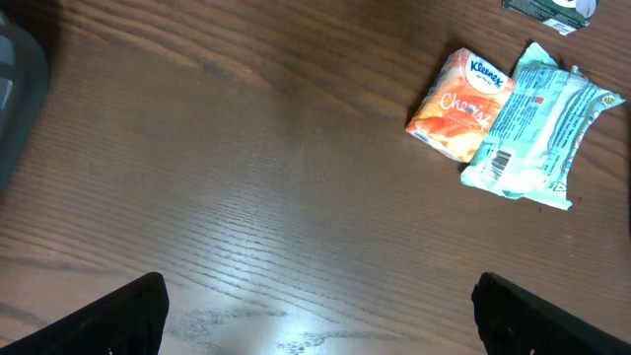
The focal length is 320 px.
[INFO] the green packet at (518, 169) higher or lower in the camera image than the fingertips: higher
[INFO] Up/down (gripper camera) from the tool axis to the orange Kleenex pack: up
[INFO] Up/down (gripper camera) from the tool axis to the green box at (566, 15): up
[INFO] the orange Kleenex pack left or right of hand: right
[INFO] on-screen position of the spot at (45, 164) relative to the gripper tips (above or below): above
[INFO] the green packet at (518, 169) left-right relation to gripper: right
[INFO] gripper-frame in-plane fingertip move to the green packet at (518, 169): 157 mm right and 31 mm down
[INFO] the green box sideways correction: 195 mm right
